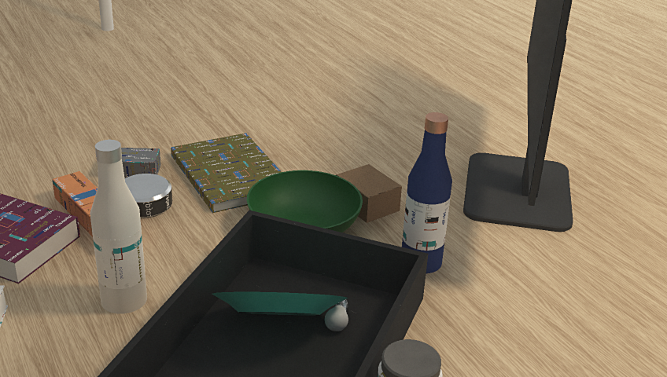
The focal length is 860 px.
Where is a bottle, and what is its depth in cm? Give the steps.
Pixel: (429, 195)
Edges: (407, 189), (449, 194)
Size in pixels = √((449 - 407)² + (194 - 189)²) = 42 px
Actual size ≈ 5.7 cm
Distance from the camera = focal length × actual size / size in pixels = 860 × 5.7 / 42 = 116.7 cm
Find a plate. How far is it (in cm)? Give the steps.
Pixel: (279, 302)
Edges: (228, 303), (337, 303)
Size in pixels = 337 - 228 = 109 px
Actual size ≈ 13.1 cm
Distance from the camera = focal length × actual size / size in pixels = 860 × 13.1 / 109 = 103.4 cm
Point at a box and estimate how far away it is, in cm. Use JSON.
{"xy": [374, 192], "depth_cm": 132.0}
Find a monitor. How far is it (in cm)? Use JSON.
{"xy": [506, 173], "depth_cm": 146.1}
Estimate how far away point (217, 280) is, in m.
1.132
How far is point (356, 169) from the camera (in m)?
1.379
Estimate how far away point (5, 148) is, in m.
1.490
